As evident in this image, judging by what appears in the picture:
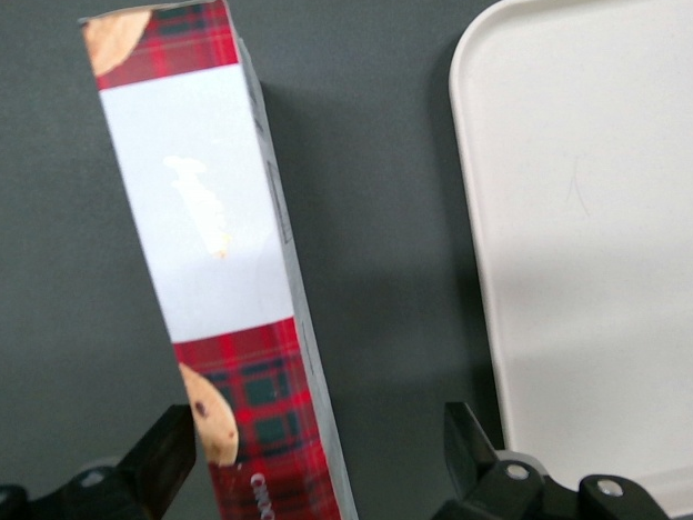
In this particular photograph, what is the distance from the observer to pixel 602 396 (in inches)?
8.79

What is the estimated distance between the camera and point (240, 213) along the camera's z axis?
12.0 cm

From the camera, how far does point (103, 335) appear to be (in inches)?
8.19

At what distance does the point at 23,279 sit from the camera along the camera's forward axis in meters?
0.203

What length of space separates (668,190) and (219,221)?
21.6 centimetres

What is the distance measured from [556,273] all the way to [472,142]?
0.255 ft

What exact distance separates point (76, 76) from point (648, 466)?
34.6cm

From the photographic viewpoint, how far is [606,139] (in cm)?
20.7

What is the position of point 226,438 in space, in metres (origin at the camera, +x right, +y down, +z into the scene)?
(-0.036, 0.053, 0.126)

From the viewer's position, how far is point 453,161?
0.207 meters

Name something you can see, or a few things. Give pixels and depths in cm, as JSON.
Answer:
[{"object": "plaid carton", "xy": [201, 216], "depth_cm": 12.0}]

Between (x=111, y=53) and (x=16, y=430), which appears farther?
(x=16, y=430)

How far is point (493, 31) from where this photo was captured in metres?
0.197

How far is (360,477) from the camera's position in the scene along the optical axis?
0.737 ft

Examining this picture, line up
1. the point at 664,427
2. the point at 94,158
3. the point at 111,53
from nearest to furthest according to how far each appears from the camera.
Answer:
the point at 111,53 < the point at 94,158 < the point at 664,427

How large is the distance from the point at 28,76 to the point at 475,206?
0.209 meters

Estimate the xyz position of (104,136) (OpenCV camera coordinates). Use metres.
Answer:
(-0.110, -0.057, 0.197)

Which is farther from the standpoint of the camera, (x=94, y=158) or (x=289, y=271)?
(x=94, y=158)
